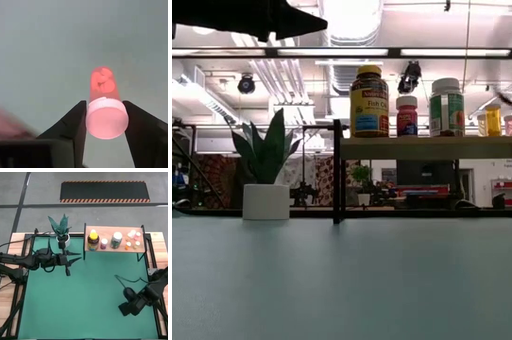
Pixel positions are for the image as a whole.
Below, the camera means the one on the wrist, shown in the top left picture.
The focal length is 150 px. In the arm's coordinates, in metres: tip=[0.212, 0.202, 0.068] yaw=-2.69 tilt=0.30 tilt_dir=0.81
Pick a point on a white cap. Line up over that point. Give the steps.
White cap: at (105, 109)
Where the gripper would land: (108, 109)
Error right in the picture ≈ 0.002 m
Error up in the picture ≈ 0.016 m
Picture right, in the arm's axes = (cos(yaw), sin(yaw)) = (cos(-2.69), sin(-2.69)) = (-0.900, -0.436)
Picture up, in the arm's axes = (-sin(yaw), cos(yaw)) = (0.436, -0.900)
Move = error right × picture right + error up × picture up = 0.002 × (-0.900, -0.436) + 0.016 × (0.436, -0.900) = (0.005, -0.015) m
Goal = tip + move = (0.212, 0.202) + (0.005, -0.015) = (0.217, 0.187) m
Distance to move = √(0.005² + (-0.015)²) = 0.016 m
Lined up before moving (within 0.02 m)? 0.016 < 0.02, so yes
